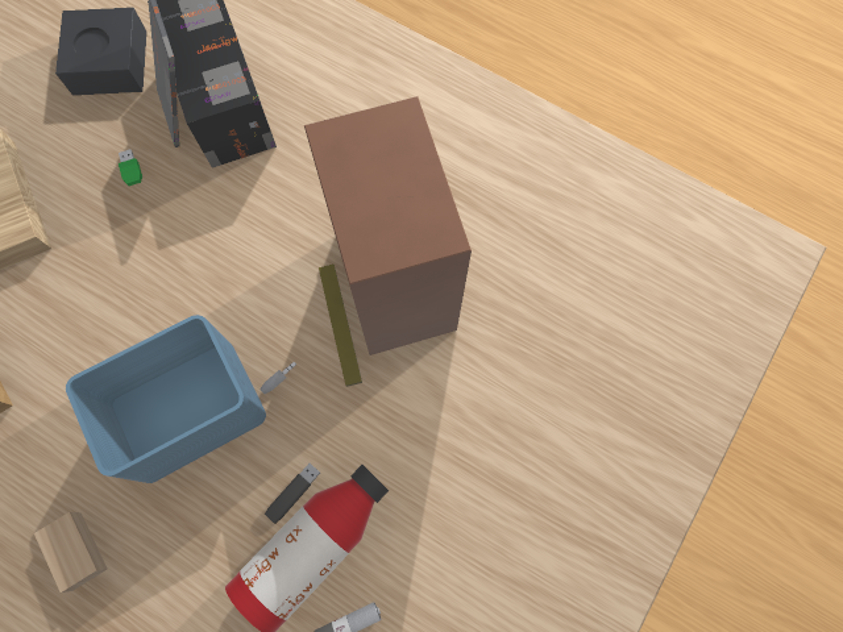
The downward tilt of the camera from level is 73°.
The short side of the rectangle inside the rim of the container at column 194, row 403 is 3.0 inches.
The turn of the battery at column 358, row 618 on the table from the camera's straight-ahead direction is 66°.
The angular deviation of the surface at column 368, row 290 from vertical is 0°.
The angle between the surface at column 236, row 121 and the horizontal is 90°.
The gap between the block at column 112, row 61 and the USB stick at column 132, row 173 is 2.7 inches.
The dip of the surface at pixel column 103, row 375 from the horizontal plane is 90°.
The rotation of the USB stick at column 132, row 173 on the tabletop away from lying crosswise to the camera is 70°.
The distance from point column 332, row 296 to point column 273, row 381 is 3.6 inches.
